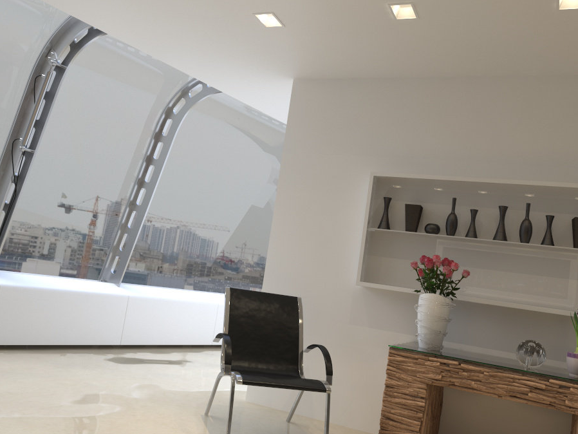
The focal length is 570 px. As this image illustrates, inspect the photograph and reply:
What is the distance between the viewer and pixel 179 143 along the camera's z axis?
716 centimetres

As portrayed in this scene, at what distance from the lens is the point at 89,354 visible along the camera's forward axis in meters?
6.02

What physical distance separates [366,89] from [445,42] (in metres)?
0.99

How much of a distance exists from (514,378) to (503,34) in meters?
2.22

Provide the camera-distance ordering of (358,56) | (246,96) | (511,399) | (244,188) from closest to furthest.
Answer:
(511,399) → (358,56) → (246,96) → (244,188)

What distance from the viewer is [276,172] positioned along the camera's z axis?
870cm

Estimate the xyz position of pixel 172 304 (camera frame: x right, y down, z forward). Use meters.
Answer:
(-1.48, 1.10, 7.22)

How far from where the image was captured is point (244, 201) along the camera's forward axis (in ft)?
27.5

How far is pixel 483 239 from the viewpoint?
4208 millimetres

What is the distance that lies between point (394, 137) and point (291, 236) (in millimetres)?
1216

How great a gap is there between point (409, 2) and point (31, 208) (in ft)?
14.5

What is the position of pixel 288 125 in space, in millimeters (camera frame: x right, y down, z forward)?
(-9, -829, 5188)

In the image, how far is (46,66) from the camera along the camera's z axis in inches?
216

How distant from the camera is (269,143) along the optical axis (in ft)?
27.0

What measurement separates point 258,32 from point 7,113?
2789 mm

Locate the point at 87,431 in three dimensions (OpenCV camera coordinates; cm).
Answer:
(-122, 130, 346)

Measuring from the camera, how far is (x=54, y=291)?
592 cm

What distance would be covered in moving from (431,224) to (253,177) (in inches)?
171

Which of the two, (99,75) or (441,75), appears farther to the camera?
(99,75)

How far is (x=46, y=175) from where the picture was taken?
601cm

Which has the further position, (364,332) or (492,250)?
(364,332)

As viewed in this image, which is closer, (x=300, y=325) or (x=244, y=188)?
(x=300, y=325)

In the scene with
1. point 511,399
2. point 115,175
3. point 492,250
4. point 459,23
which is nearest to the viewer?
point 511,399
